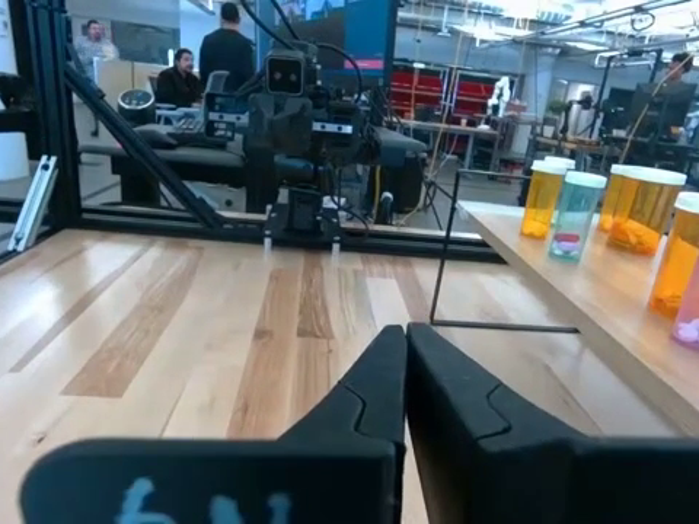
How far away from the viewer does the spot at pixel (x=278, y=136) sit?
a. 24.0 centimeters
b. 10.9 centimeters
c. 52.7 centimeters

c

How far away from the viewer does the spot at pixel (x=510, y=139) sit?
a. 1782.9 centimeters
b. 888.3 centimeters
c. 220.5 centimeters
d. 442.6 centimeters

d

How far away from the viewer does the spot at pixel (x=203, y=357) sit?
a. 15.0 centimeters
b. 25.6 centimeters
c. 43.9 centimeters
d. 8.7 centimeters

c

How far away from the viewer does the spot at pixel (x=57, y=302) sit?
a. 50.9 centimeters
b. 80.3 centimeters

a

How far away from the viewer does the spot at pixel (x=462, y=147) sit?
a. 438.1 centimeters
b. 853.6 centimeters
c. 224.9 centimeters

a

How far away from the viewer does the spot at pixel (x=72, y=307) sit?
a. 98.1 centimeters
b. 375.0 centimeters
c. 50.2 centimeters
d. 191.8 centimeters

c

